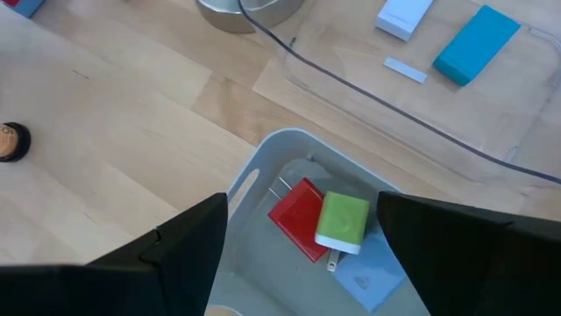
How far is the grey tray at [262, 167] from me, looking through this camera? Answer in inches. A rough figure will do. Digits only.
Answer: 9
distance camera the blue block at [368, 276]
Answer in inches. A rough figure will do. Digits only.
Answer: 9
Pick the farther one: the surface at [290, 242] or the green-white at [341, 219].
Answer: surface at [290, 242]
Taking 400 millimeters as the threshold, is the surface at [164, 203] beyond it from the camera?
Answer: No.
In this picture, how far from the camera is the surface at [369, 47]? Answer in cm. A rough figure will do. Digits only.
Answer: 28
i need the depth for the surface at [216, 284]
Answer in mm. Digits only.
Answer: 216
